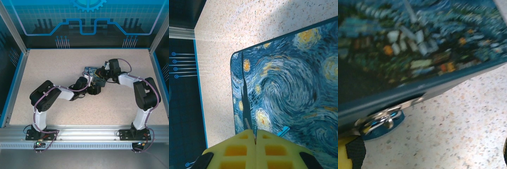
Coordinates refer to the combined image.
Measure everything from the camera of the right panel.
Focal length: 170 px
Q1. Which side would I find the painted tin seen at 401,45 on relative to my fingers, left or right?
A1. left

